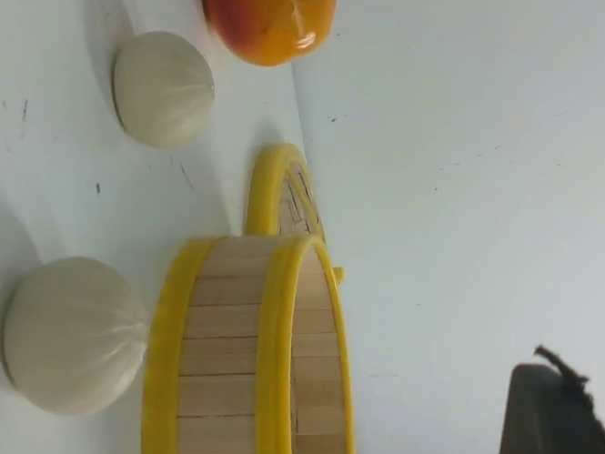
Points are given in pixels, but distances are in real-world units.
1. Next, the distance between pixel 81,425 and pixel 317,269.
about 233 millimetres
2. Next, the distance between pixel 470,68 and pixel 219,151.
about 337 millimetres
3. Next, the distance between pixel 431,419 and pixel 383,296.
about 204 millimetres
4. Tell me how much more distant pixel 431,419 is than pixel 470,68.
about 261 millimetres
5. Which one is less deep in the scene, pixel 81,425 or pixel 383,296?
pixel 81,425
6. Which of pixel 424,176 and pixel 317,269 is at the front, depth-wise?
pixel 317,269
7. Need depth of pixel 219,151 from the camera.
about 529 millimetres
